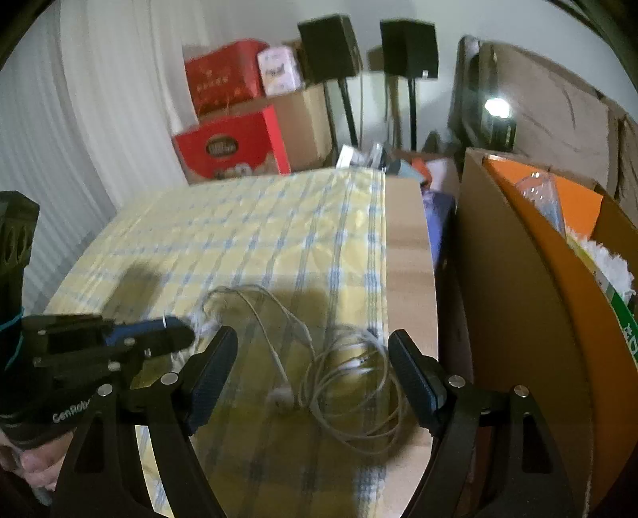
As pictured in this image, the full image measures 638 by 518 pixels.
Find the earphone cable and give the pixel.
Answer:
(319, 370)

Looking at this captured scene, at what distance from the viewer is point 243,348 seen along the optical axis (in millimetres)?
158

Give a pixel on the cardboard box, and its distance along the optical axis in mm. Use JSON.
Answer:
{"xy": [518, 318], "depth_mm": 112}

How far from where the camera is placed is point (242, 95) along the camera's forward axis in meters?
0.574

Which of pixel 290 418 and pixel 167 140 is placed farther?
pixel 167 140

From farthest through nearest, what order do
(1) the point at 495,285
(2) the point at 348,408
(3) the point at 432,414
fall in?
1. (1) the point at 495,285
2. (2) the point at 348,408
3. (3) the point at 432,414

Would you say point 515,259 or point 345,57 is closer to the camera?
point 515,259

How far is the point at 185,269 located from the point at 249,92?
2.021 ft

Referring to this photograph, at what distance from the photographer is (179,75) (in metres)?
0.511

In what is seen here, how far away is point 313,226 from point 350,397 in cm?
16.2

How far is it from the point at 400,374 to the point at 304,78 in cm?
85.3

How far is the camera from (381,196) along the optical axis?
0.257 m

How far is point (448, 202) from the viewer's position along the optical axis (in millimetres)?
263

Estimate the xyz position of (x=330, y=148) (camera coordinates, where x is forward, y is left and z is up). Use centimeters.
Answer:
(86.0, -6.6, 44.1)

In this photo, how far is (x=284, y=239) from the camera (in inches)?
9.15

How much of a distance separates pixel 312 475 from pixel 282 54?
0.846 metres

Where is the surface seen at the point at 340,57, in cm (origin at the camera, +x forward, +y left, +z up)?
(52.3, -8.1, 60.2)

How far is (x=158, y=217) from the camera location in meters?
0.336

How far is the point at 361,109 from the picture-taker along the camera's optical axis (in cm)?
87.6
